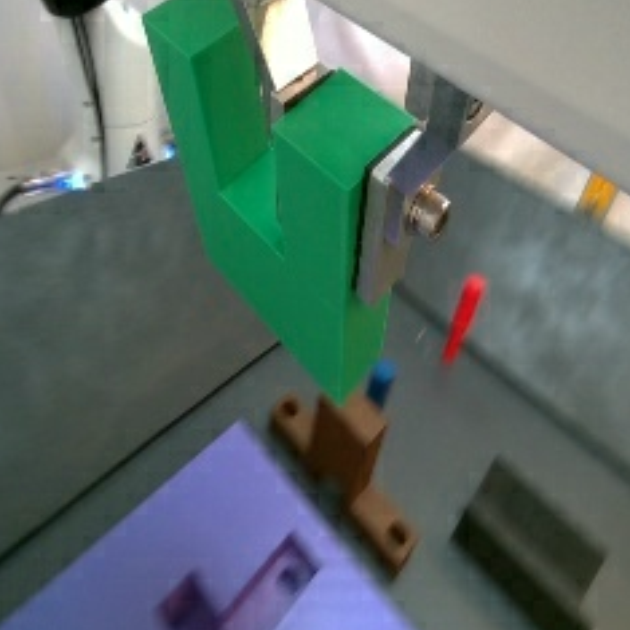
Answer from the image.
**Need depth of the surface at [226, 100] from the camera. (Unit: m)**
0.157 m

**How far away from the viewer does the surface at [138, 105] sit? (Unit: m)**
0.537 m

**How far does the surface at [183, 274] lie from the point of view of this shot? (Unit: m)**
0.480 m

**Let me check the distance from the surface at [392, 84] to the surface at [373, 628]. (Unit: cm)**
65.4 cm

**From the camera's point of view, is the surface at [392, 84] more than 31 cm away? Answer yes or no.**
Yes

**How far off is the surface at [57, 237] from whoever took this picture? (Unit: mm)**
400 mm

